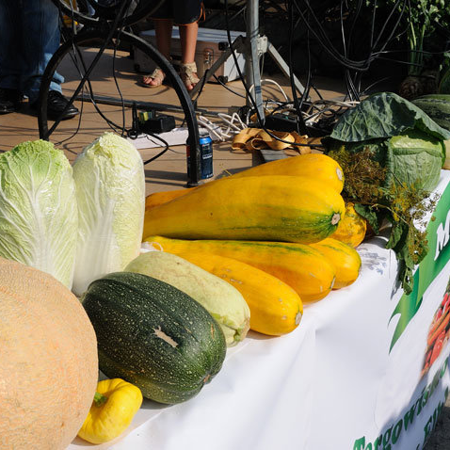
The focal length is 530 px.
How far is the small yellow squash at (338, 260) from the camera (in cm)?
155.7
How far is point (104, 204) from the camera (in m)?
1.281
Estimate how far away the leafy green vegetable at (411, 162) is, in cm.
193.6
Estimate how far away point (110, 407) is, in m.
0.965
